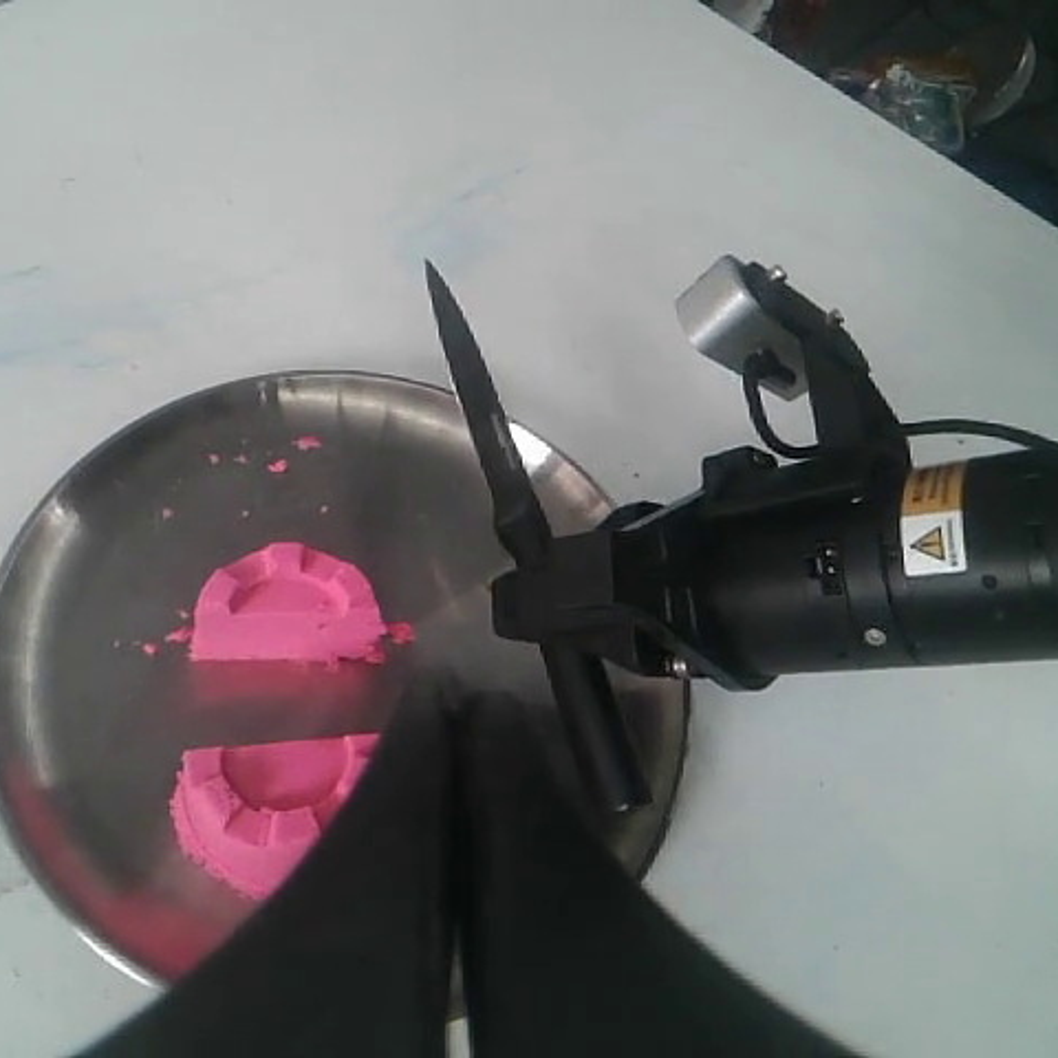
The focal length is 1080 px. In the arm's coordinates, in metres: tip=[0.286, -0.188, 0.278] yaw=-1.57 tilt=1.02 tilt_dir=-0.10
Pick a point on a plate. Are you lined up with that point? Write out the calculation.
Plate: pixel (93, 571)
Going straight down, the gripper lands: below the image
Offset right in the image ≈ -0.095 m
Offset up in the image ≈ 0.179 m
Image right, in the arm's axes = (cos(yaw), sin(yaw)) = (cos(-1.57), sin(-1.57)) = (0.001, -1.000)
Image up, in the arm's axes = (-sin(yaw), cos(yaw)) = (1.000, 0.001)
Move = offset right · image right + offset up · image up = -0.095 · (0.001, -1.000) + 0.179 · (1.000, 0.001) = (0.179, 0.095) m
Goal = tip + move = (0.286, -0.188) + (0.179, 0.095) = (0.465, -0.093) m
Distance to move = √(0.179² + 0.095²) = 0.203 m
Lined up (within 0.02 m)? 0.203 ≥ 0.02, so no
